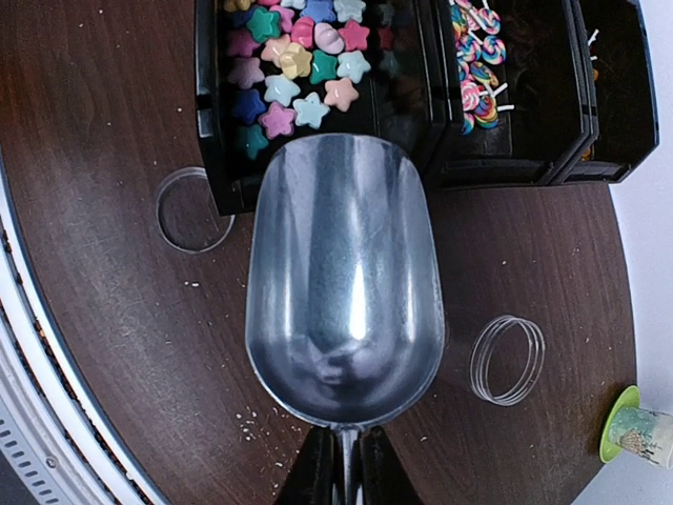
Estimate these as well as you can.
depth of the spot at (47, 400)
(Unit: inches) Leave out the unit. 8.3
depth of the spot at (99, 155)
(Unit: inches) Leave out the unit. 9.2
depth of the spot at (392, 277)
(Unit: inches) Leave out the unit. 4.3
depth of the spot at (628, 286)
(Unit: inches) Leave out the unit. 18.7
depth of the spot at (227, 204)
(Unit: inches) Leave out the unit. 7.4
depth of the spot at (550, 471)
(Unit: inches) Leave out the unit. 16.1
